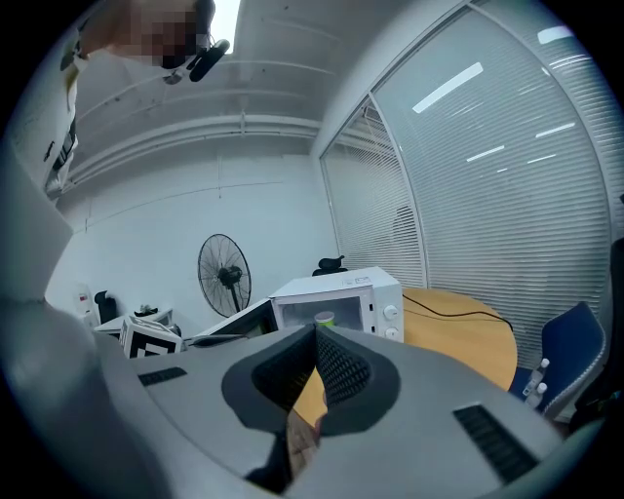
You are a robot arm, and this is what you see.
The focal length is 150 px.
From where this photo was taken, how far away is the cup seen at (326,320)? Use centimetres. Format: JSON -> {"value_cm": 51.3}
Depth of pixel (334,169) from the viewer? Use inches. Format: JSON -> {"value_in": 68.5}
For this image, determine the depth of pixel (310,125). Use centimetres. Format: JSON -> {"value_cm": 166.7}
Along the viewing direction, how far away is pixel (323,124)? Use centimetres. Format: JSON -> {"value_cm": 166.2}
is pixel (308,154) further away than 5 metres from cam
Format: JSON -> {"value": false}
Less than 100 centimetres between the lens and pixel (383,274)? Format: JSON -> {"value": true}
